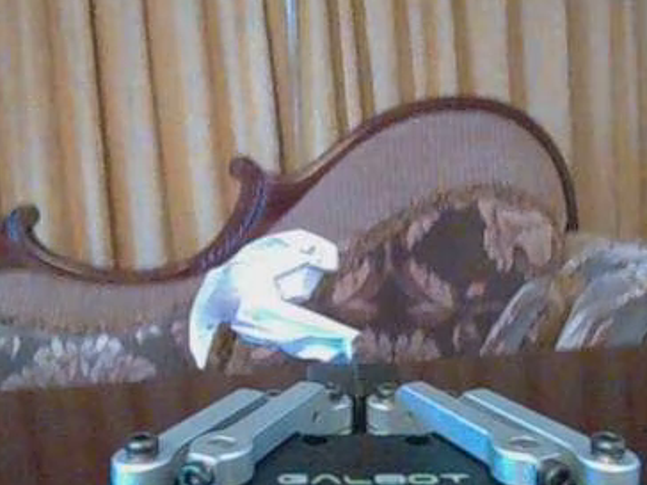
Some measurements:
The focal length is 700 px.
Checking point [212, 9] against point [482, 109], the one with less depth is point [482, 109].
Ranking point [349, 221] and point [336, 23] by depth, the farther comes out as point [336, 23].
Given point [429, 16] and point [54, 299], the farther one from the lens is point [429, 16].
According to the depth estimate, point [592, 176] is 7.4 ft from the camera.
